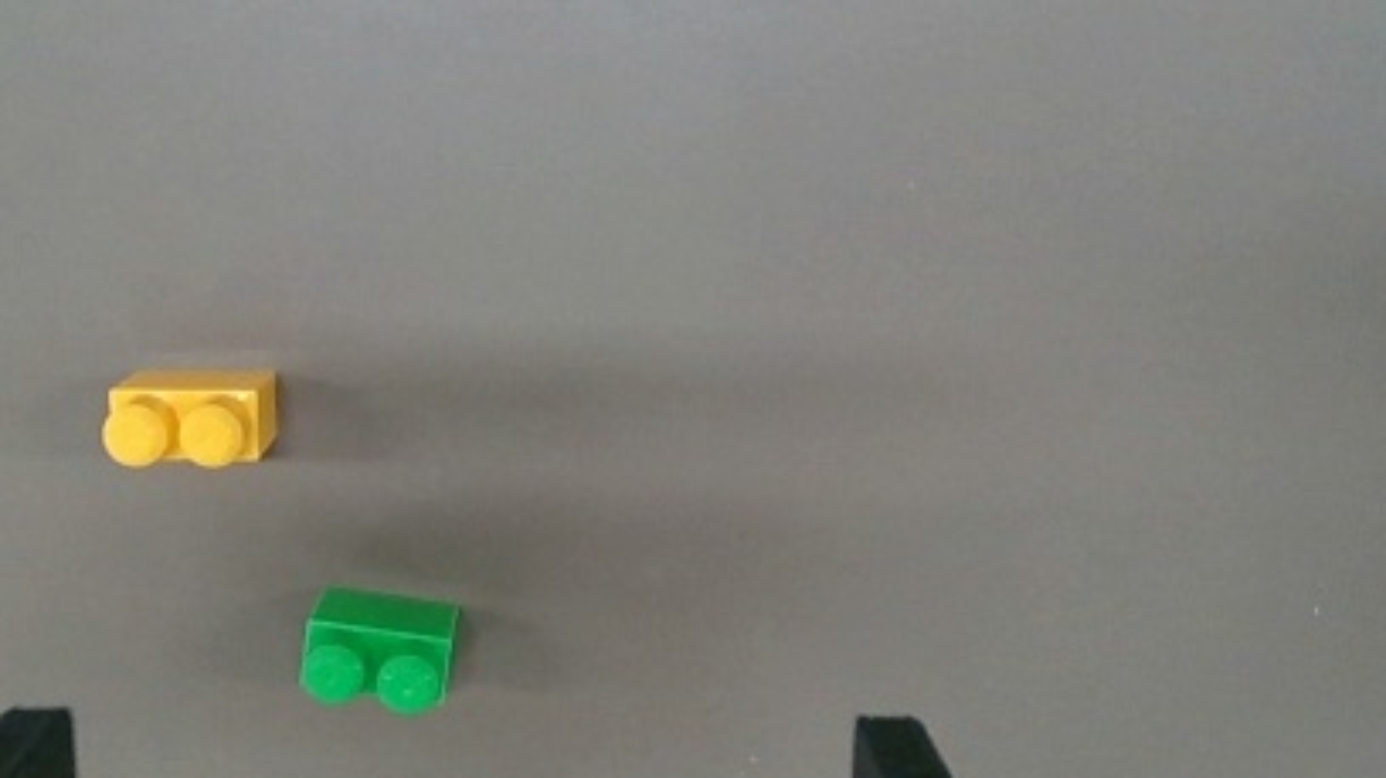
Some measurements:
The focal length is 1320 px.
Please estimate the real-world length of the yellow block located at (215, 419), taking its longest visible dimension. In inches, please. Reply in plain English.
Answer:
At full length, the yellow block located at (215, 419) measures close to 2.7 inches.
